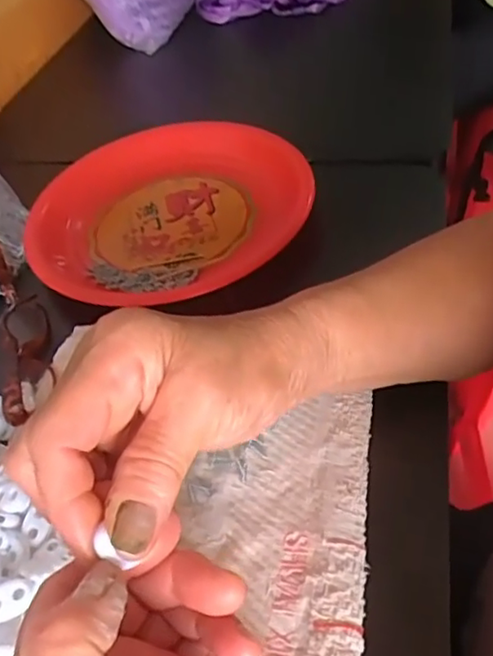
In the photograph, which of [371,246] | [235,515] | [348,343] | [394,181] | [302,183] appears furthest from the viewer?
[371,246]

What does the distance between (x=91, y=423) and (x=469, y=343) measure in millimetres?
202

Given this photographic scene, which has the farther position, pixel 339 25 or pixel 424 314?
pixel 339 25

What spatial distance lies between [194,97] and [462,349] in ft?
2.26

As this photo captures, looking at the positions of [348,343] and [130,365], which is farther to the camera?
[348,343]

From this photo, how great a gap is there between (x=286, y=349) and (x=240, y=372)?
31 mm

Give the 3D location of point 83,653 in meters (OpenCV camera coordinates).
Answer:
(-0.047, 0.093, 0.178)

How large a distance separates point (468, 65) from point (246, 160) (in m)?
0.69

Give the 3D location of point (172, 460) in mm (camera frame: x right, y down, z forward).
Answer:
(-26, 47, 218)

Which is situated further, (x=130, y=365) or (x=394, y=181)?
(x=394, y=181)

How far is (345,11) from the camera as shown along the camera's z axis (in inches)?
29.65

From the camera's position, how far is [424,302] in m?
0.31

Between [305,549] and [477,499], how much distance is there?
89.3 centimetres

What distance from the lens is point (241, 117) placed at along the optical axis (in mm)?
919

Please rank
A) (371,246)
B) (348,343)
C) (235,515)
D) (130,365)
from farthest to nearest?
(371,246), (235,515), (348,343), (130,365)

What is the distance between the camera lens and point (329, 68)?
843mm

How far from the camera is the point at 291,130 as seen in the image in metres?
0.96

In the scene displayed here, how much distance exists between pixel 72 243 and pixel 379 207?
0.28 meters

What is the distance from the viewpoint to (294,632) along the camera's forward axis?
0.27 m

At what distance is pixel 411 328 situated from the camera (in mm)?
303

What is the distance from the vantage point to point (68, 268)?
0.45 m

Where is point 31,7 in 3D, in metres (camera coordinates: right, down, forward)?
(-0.265, -0.396, 0.733)

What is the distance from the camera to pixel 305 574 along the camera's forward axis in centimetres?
28.5
